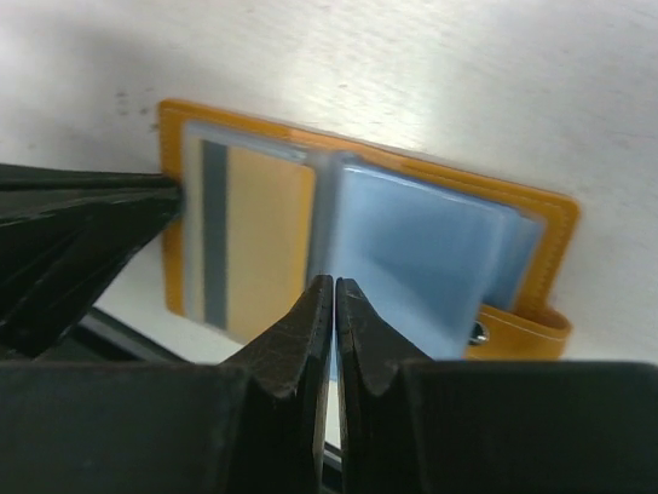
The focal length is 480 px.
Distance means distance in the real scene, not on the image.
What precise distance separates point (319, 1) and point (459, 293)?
0.11m

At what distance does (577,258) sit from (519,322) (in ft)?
0.10

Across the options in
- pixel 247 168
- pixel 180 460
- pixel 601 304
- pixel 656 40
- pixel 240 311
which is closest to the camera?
pixel 180 460

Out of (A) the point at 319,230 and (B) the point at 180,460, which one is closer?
(B) the point at 180,460

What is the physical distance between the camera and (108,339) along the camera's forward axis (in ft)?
0.89

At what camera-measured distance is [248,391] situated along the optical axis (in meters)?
0.04

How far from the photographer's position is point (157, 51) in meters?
0.18

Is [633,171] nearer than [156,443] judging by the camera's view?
No

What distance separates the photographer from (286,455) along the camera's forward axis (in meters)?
0.06

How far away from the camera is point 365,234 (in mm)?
171

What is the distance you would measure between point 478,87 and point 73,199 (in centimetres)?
13.9

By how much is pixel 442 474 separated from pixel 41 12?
232mm

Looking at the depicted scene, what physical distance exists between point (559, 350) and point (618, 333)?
0.02 m

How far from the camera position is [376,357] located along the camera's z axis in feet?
0.28

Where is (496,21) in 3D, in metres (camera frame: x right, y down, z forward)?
(0.050, -0.067, 0.137)

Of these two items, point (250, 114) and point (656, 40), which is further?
point (250, 114)

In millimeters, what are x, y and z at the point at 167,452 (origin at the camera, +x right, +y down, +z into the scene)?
(-10, 13, 31)

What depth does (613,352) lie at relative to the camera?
0.17m

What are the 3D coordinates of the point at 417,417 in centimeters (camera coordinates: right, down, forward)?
(0.7, 1.2, 3.5)

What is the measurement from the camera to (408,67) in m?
0.15

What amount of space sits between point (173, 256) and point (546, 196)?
0.16 meters

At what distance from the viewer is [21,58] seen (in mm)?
206

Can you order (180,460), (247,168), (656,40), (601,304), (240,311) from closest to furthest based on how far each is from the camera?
(180,460)
(656,40)
(601,304)
(247,168)
(240,311)
